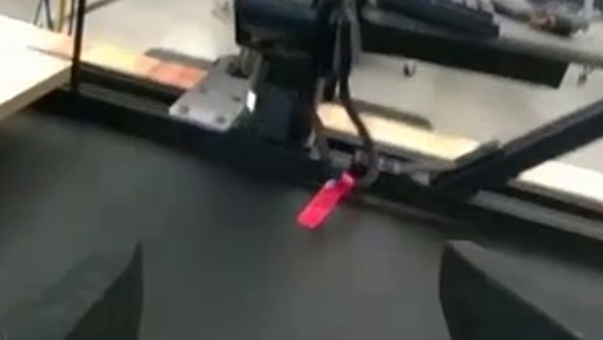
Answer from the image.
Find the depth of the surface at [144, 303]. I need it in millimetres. 328 mm
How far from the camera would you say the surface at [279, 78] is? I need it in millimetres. 486 mm
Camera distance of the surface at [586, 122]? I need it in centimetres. 45.3 cm
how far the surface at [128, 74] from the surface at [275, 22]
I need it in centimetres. 17.0 cm
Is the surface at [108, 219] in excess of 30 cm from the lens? yes
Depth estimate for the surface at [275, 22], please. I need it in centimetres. 44.9 cm
